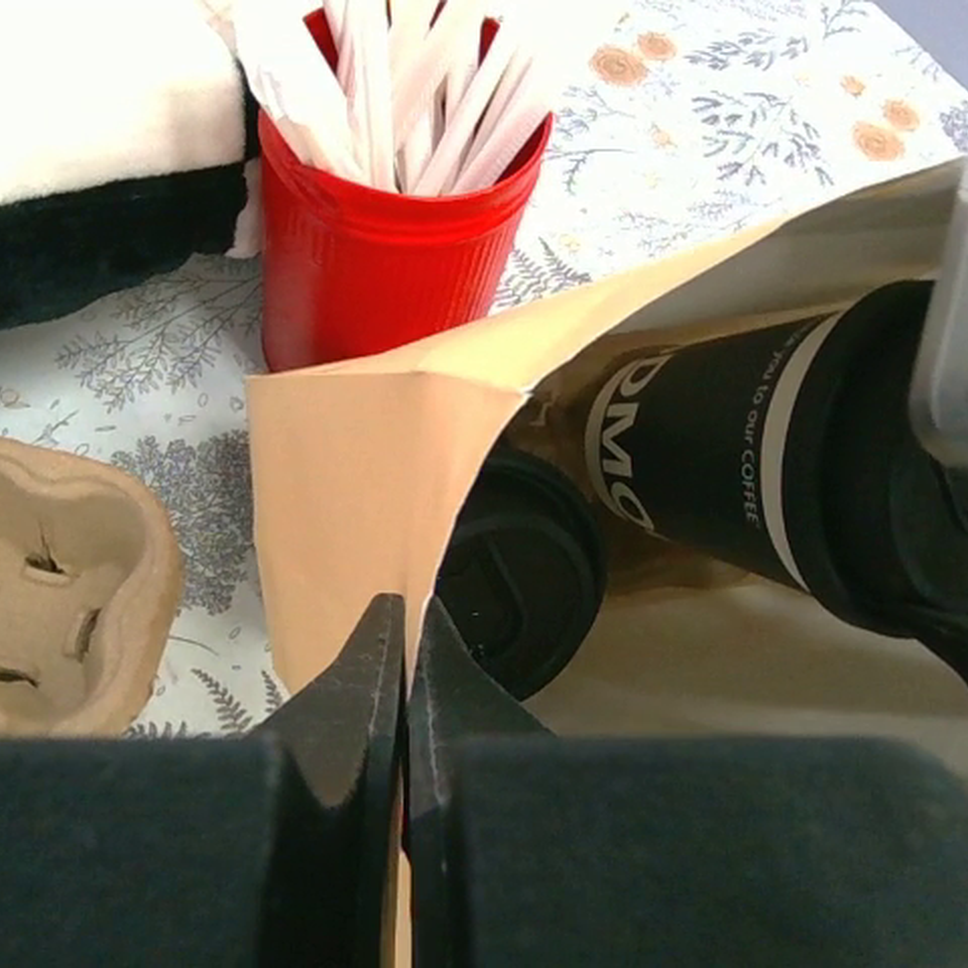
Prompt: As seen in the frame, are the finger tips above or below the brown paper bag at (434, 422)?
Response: below

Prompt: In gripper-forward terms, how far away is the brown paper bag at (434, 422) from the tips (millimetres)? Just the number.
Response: 16

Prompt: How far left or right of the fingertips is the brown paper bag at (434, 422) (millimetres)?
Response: right 4

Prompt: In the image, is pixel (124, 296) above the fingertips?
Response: yes

